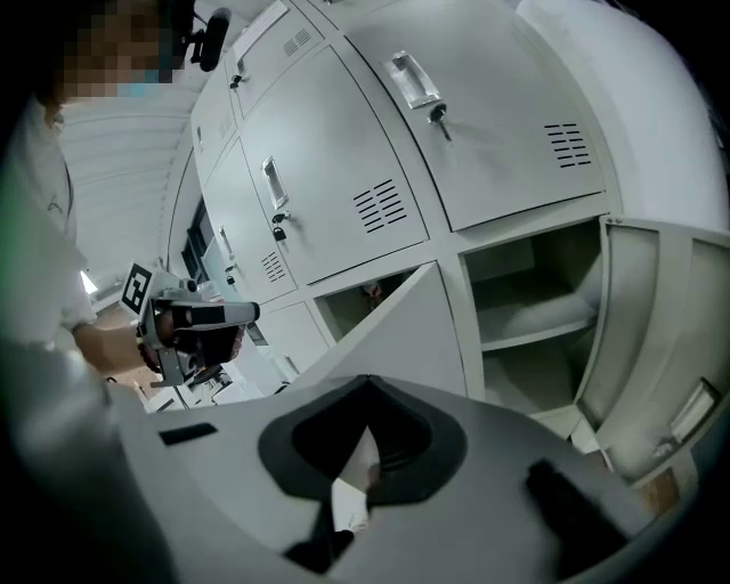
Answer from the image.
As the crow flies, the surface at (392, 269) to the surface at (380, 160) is 0.165 metres.
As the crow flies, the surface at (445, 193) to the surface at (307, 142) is 0.247 metres.
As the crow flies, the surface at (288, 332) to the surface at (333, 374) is 0.410 metres.
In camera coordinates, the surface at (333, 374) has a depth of 0.105 metres.
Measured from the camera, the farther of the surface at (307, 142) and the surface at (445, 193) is the surface at (307, 142).
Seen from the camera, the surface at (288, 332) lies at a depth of 0.455 metres.
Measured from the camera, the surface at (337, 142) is 0.219 metres away.
